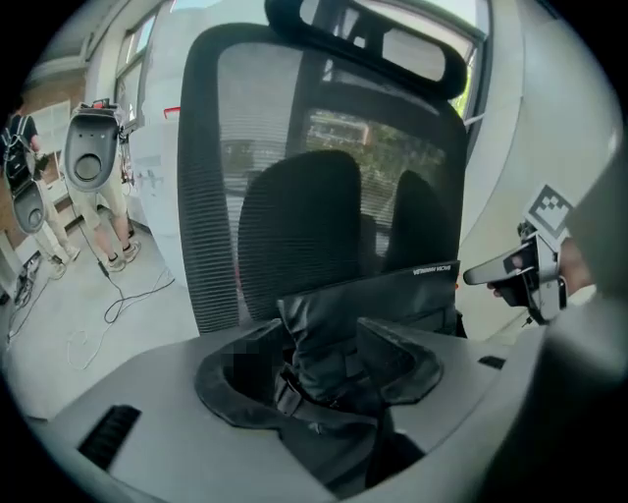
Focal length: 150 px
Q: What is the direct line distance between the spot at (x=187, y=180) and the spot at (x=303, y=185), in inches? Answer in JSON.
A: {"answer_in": 4.6}
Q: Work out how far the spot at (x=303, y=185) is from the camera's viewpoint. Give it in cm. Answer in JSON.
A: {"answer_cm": 14.9}
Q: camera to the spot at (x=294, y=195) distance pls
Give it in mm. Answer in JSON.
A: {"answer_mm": 148}
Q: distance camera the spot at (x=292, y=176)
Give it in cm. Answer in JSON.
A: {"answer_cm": 14.3}
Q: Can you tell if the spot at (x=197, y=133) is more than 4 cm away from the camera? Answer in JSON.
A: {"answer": true}
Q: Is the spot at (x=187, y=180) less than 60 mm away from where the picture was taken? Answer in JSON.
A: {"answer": false}
